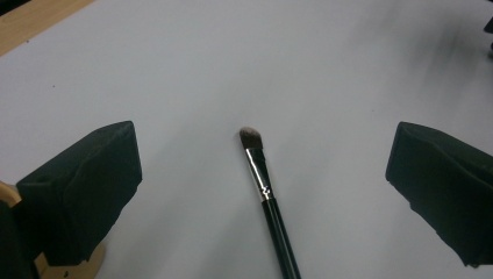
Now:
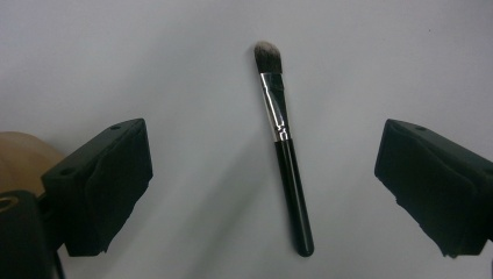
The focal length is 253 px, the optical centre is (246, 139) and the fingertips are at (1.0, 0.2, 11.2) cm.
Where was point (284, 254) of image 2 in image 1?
out of view
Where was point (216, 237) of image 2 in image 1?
out of view
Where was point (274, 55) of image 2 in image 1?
[256, 135]
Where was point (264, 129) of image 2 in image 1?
[252, 194]
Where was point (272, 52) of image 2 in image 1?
[253, 134]
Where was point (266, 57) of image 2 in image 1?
[249, 137]
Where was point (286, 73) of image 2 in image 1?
[267, 150]
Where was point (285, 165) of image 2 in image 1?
[272, 220]
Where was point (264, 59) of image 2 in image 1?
[247, 139]
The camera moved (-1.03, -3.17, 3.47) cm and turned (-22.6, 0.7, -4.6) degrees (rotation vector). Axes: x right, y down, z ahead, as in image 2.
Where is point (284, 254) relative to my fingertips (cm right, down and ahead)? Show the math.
In image 1: out of view, so can't triangulate
Depth ≈ 16.5 cm
Right of the camera = (x − centre x) × depth ÷ focal length = (284 − 246) × 16.5 ÷ 253 = 2.5 cm
Down from the camera = (y − centre y) × depth ÷ focal length = (254 − 139) × 16.5 ÷ 253 = 7.5 cm
Offset = (right, down, depth) − fingertips = (2.5, 7.5, 16.5) − (1.0, 0.2, 11.2) = (1.5, 7.3, 5.3) cm
Between the fingers? no
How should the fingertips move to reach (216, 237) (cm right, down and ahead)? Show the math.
In image 1: out of view, so can't triangulate
Depth ≈ 16.3 cm
Right of the camera = (x − centre x) × depth ÷ focal length = (216 − 246) × 16.3 ÷ 253 = -1.9 cm
Down from the camera = (y − centre y) × depth ÷ focal length = (237 − 139) × 16.3 ÷ 253 = 6.3 cm
Offset = (right, down, depth) − fingertips = (-1.9, 6.3, 16.3) − (1.0, 0.2, 11.2) = (-2.9, 6.1, 5.1) cm
Between the fingers? no
